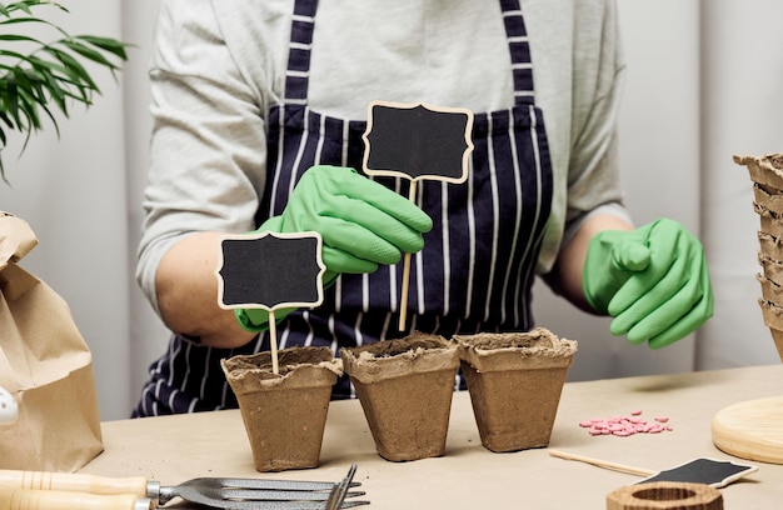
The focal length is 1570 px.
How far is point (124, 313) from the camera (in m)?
1.692
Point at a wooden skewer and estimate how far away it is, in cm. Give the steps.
Pixel: (407, 269)
Edges: (402, 330), (413, 180)
Apparent size = sqrt((413 - 402)^2 + (330 - 180)^2) = 150 px
Actual size ≈ 11.2 cm
Distance = focal length * actual size / apparent size = 1570 * 11.2 / 150 = 117.2 cm
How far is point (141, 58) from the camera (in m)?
1.698
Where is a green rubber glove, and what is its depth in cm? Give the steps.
Pixel: (347, 225)
Edges: (237, 313), (409, 200)
Apparent size = sqrt((409 - 237)^2 + (313 - 200)^2) = 206 px
Actual size ≈ 15.4 cm
Distance = focal length * actual size / apparent size = 1570 * 15.4 / 206 = 117.4 cm
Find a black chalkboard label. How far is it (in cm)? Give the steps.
Pixel: (703, 473)
Edges: (638, 481), (757, 469)
Apparent size = sqrt((757 - 638)^2 + (481 - 469)^2) = 120 px
Actual size ≈ 8.1 cm
Distance = focal length * actual size / apparent size = 1570 * 8.1 / 120 = 106.0 cm
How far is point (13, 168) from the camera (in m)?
1.631
